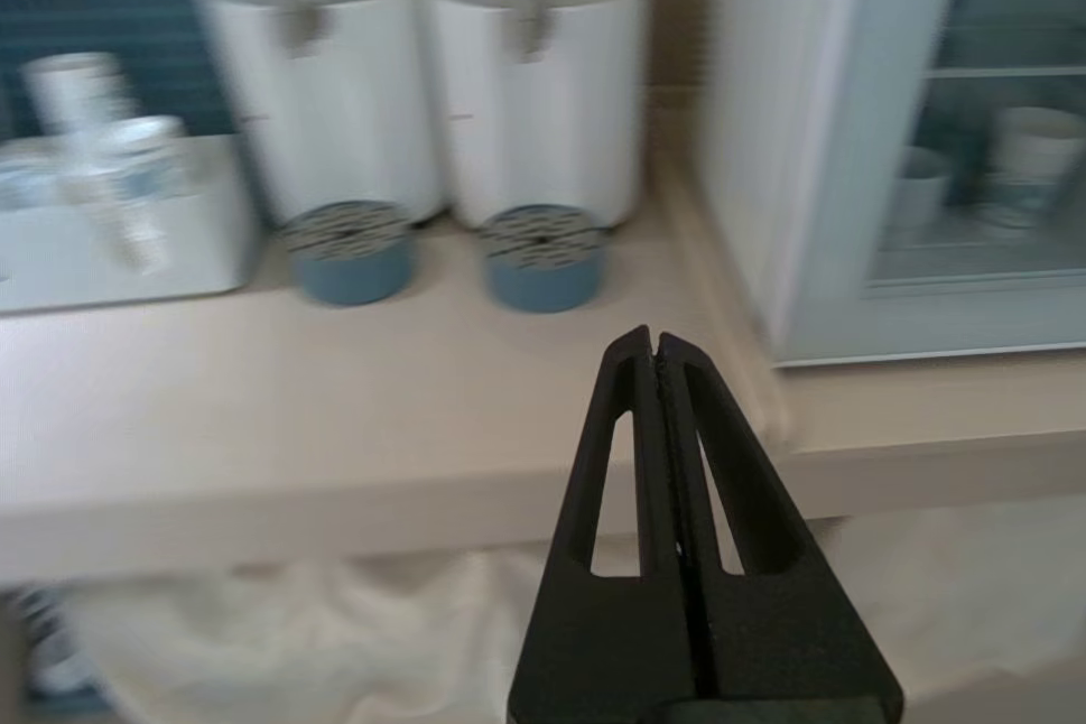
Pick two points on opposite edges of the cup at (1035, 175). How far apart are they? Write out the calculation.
Physical size ~ 10.9 cm
Edges: (1024, 232), (1048, 109)
Apparent size = sqrt((1048 - 1024)**2 + (232 - 109)**2) = 125 px
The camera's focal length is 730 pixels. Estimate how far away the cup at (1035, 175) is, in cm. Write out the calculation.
Depth = focal length * physical size / apparent size = 730 * 10.9 / 125 = 63.7 cm
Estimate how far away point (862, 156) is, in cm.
49.7
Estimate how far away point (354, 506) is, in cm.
55.3
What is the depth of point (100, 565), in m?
0.57
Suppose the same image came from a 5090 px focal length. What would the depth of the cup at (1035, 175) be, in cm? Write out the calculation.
Depth = focal length * physical size / apparent size = 5090 * 10.9 / 125 = 443.8 cm
